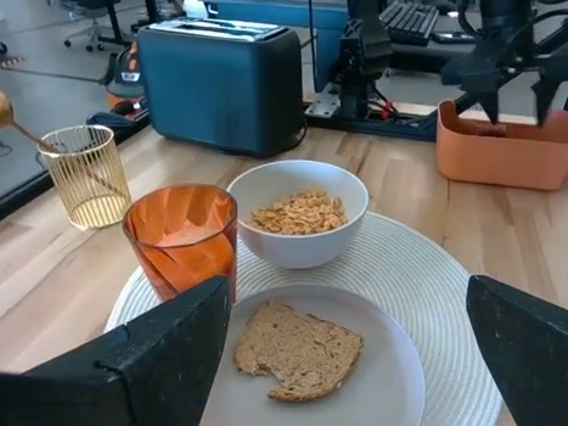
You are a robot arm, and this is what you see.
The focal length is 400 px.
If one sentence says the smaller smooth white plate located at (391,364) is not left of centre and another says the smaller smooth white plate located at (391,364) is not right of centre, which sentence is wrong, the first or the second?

The second

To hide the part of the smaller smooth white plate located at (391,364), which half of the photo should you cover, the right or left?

Right

